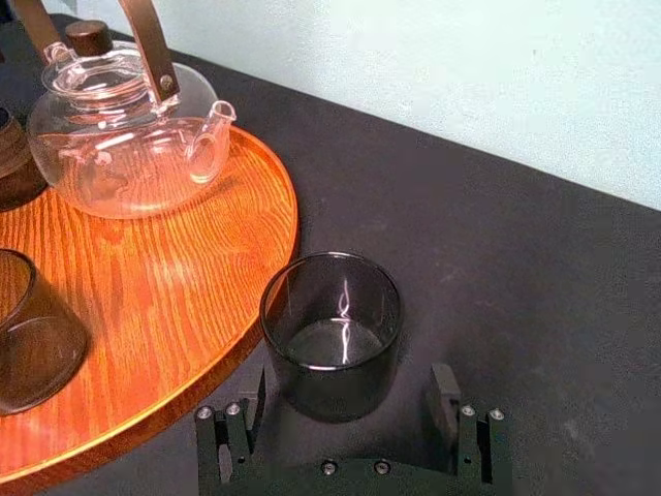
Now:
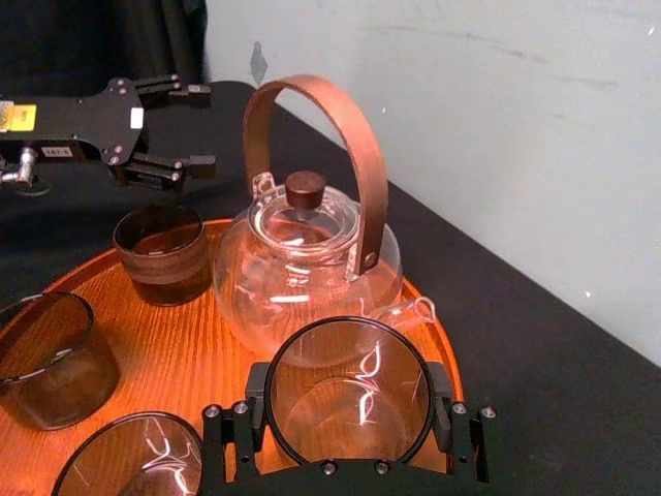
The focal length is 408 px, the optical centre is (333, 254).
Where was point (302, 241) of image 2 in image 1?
[103, 85]
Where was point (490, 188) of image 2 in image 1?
[304, 38]
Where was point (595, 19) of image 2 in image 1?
out of view
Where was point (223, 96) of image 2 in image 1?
hidden
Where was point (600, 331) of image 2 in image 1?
[417, 133]
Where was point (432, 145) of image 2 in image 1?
[246, 14]
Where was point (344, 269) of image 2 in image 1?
[149, 102]
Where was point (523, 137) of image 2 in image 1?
out of view
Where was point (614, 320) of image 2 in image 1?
[426, 122]
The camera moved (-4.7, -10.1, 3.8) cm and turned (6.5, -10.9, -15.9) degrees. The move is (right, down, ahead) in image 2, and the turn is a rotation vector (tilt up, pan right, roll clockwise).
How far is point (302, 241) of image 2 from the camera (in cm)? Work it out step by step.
Match in image 1: (103, 85)
Lens distortion: small
With the camera's turn undone = (103, 85) rotated by (-6.5, 10.9, 15.9) degrees = (244, 107)
Shift in y = 107 - 241 = -134 px
Pixels from centre = 107 - 254 = -147 px
Depth = (focal length * move down - pixels from centre * move ahead) / shift = (408 * (-10.1) - (-147) * 3.8) / (-134) = (-4120.8 - (-558.6)) / (-134) = -3562.2 / (-134) = 26.6 cm
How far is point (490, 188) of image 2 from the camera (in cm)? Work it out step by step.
Match in image 1: (304, 38)
Lens distortion: small
With the camera's turn undone = (304, 38) rotated by (-6.5, 10.9, 15.9) degrees = (433, 101)
Shift in y = 101 - 188 = -87 px
Pixels from centre = 101 - 254 = -153 px
Depth = (focal length * move down - pixels from centre * move ahead) / shift = (408 * (-10.1) - (-153) * 3.8) / (-87) = (-4120.8 - (-581.4)) / (-87) = -3539.4 / (-87) = 40.7 cm
